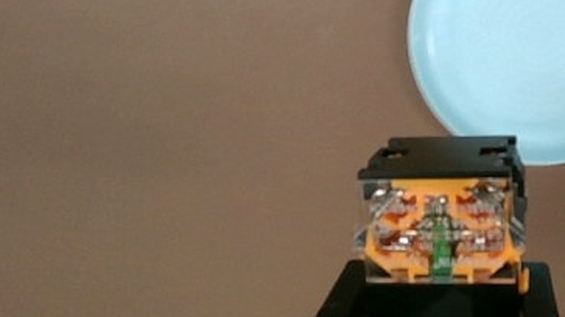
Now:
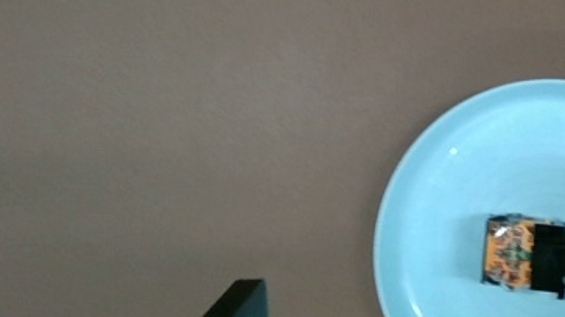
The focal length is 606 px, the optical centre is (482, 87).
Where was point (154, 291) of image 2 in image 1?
[233, 37]
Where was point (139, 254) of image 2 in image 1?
[221, 7]
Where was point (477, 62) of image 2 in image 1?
out of view
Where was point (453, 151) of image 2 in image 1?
out of view
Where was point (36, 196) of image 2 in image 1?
out of view
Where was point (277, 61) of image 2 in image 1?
out of view
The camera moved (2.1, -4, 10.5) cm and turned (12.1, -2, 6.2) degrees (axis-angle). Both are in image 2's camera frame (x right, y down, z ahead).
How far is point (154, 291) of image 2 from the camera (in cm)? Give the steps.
In image 1: (233, 37)
Lens distortion: small
Without the rotation = (233, 37) rotated by (-12.1, 2, -6.2) degrees = (258, 191)
Parallax in x = 258 - 154 = 104 px
Pixels from centre = 258 - 482 = -224 px
Depth = (focal length * move right - pixels from centre * move ahead) / parallax = (606 * 2.1 - (-224) * 10.5) / 104 = (1272.6 - (-2352)) / 104 = 3624.6 / 104 = 34.9 cm
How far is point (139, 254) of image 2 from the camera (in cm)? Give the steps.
In image 1: (221, 7)
Lens distortion: small
Without the rotation = (221, 7) rotated by (-12.1, 2, -6.2) degrees = (246, 163)
Parallax in x = 246 - 139 = 107 px
Pixels from centre = 246 - 482 = -236 px
Depth = (focal length * move right - pixels from centre * move ahead) / parallax = (606 * 2.1 - (-236) * 10.5) / 107 = (1272.6 - (-2478)) / 107 = 3750.6 / 107 = 35.1 cm
